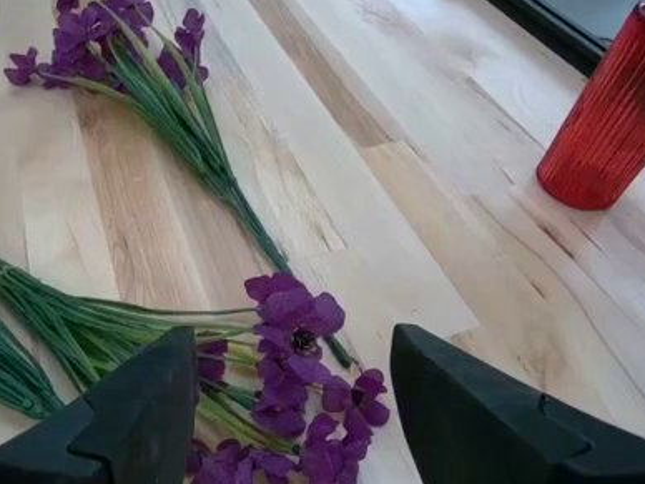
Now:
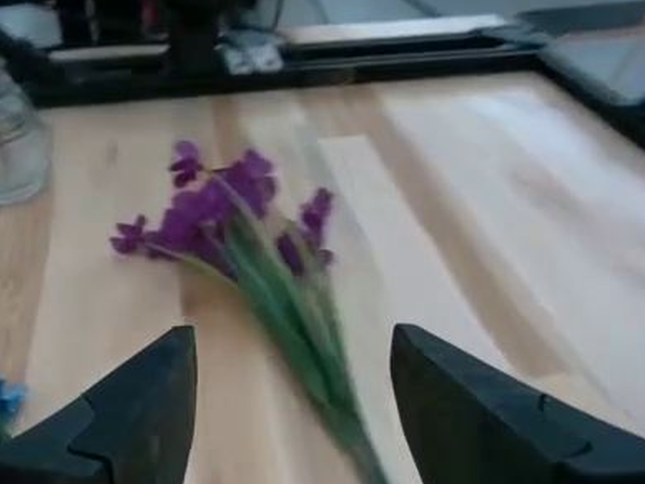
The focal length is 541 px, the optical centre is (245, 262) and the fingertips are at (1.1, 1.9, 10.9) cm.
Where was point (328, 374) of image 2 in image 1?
[207, 154]
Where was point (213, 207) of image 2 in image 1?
[97, 25]
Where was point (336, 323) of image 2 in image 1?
[211, 117]
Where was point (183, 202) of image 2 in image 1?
[68, 20]
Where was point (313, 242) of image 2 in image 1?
[189, 58]
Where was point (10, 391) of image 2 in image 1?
out of view
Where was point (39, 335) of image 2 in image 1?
out of view
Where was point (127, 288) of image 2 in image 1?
[27, 114]
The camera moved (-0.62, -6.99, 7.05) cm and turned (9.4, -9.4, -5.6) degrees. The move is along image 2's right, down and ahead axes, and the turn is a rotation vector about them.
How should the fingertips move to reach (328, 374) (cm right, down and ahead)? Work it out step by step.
Same point in image 1: (207, 154)
Lens distortion: small
Without the rotation = (207, 154) rotated by (-9.4, 9.4, 5.6) degrees = (302, 245)
Disparity in y = 245 - 374 = -129 px
Pixels from centre = 245 - 262 = -17 px
Depth = (focal length * move down - pixels from centre * move ahead) / disparity = (541 * (-6.99) - (-17) * 7.05) / (-129) = (-3781.59 - (-119.85)) / (-129) = -3661.74 / (-129) = 28.4 cm
Right of the camera = (x - centre x) * depth / focal length = (328 - 245) * 28.4 / 541 = 4.4 cm
Down from the camera = (y - centre y) * depth / focal length = (374 - 262) * 28.4 / 541 = 5.9 cm
Offset = (right, down, depth) - fingertips = (4.4, 5.9, 28.4) - (1.1, 1.9, 10.9) = (3.3, 4.0, 17.5) cm
Between the fingers? no
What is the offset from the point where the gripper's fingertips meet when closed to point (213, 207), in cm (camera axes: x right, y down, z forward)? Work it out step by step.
Same point in image 1: (97, 25)
Lens distortion: small
Without the rotation = (97, 25) rotated by (-9.4, 9.4, 5.6) degrees = (212, 121)
Disparity in y = 121 - 207 = -86 px
Pixels from centre = 121 - 262 = -141 px
Depth = (focal length * move down - pixels from centre * move ahead) / disparity = (541 * (-6.99) - (-141) * 7.05) / (-86) = (-3781.59 - (-994.05)) / (-86) = -2787.54 / (-86) = 32.4 cm
Right of the camera = (x - centre x) * depth / focal length = (213 - 245) * 32.4 / 541 = -1.9 cm
Down from the camera = (y - centre y) * depth / focal length = (207 - 262) * 32.4 / 541 = -3.3 cm
Offset = (right, down, depth) - fingertips = (-1.9, -3.3, 32.4) - (1.1, 1.9, 10.9) = (-3.0, -5.2, 21.5) cm
Between the fingers? no
